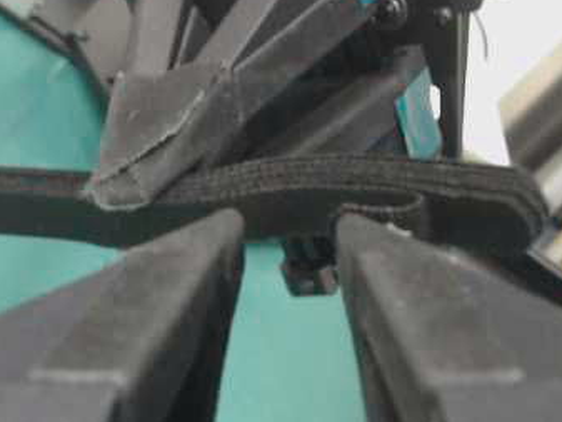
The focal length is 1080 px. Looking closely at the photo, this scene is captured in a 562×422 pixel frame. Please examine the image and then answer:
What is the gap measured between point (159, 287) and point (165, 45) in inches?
3.47

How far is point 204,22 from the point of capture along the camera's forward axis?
20.8 cm

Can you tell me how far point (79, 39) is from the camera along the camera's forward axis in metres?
0.660

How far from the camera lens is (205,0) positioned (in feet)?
0.690

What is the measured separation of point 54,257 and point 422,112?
1.059 ft

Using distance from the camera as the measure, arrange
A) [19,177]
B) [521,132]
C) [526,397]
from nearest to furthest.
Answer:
1. [526,397]
2. [19,177]
3. [521,132]

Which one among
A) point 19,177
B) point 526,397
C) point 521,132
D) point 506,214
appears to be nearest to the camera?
point 526,397

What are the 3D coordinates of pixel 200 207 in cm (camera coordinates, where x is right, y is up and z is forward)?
(-1.2, 0.0, 15.9)

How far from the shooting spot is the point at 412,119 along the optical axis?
220 millimetres

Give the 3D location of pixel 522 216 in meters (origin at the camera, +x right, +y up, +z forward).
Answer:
(0.031, -0.001, 0.139)

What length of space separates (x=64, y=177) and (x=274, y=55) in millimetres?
40

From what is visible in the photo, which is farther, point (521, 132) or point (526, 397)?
point (521, 132)

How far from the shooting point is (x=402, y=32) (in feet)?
0.774

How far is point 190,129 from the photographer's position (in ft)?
0.541

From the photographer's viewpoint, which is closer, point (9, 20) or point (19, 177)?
point (19, 177)

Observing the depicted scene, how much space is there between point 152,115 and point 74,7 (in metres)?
0.579

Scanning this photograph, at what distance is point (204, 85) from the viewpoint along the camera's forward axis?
16.8cm

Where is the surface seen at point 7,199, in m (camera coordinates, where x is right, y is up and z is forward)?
(-0.043, 0.002, 0.173)

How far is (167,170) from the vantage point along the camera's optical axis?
0.162 meters

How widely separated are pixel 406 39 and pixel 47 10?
1.633 ft

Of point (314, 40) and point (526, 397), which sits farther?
point (314, 40)

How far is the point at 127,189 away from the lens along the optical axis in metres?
0.160

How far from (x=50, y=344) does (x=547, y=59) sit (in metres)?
3.111
